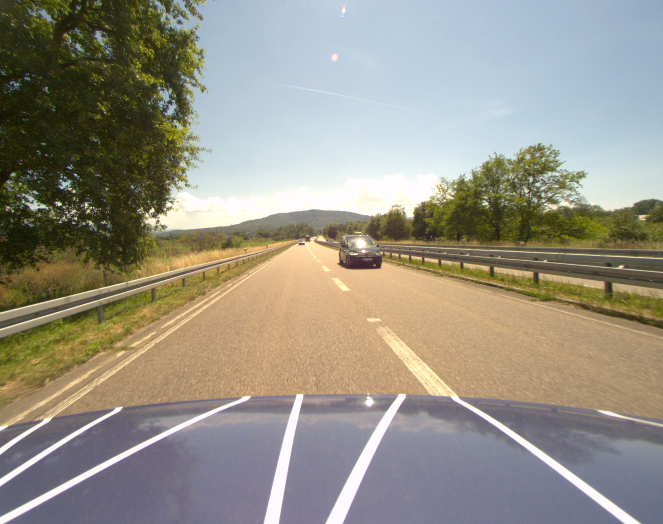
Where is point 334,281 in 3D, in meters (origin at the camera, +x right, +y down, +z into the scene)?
(0.00, 0.77, 12.20)

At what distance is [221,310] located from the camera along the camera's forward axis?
7.23 metres

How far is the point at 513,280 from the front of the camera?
11.1 meters

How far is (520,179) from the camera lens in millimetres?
42374

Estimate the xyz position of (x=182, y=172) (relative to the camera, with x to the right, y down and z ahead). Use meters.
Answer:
(-5.39, -3.18, 10.09)

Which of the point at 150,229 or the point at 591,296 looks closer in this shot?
the point at 591,296

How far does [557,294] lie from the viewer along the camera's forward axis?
8.63 meters

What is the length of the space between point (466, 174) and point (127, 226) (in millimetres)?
42618

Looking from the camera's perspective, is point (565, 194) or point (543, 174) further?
point (565, 194)

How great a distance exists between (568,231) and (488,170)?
1115 centimetres

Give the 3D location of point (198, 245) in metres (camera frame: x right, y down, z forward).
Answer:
(-22.88, -2.75, 48.96)

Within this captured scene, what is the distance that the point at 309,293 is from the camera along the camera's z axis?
9.35m

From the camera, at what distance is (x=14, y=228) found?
8.81 metres

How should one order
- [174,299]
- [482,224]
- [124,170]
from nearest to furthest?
[174,299], [124,170], [482,224]

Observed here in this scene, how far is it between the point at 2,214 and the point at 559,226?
43.9 meters

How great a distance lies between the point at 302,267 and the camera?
1848 cm

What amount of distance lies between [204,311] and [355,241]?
14.0 m

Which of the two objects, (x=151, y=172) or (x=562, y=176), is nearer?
(x=151, y=172)

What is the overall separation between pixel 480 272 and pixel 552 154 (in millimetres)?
36664

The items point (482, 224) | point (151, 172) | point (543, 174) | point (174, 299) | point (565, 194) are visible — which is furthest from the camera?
point (482, 224)

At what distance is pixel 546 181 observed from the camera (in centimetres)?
3810

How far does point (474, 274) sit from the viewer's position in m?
13.1

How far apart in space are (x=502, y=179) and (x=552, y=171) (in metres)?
7.38
